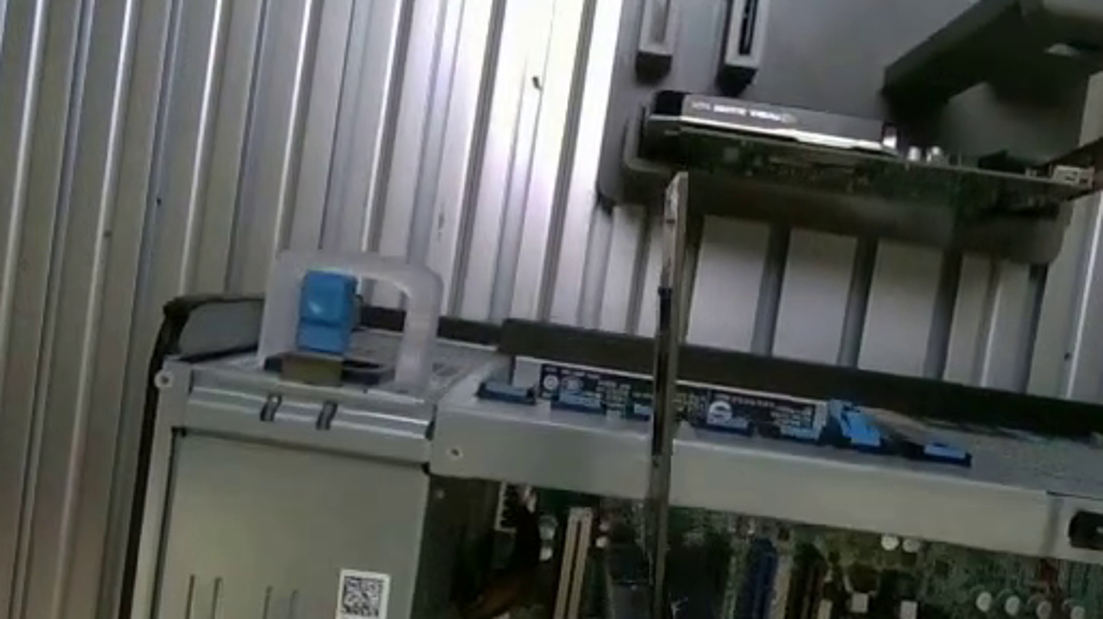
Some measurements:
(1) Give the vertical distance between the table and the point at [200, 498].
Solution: 161 mm.
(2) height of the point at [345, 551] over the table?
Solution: 160 mm.
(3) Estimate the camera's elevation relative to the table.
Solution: 374 mm.
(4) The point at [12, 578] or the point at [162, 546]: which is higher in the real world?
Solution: The point at [162, 546].
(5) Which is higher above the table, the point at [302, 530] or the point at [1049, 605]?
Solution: The point at [302, 530].
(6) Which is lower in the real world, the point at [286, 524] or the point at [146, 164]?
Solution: The point at [146, 164].
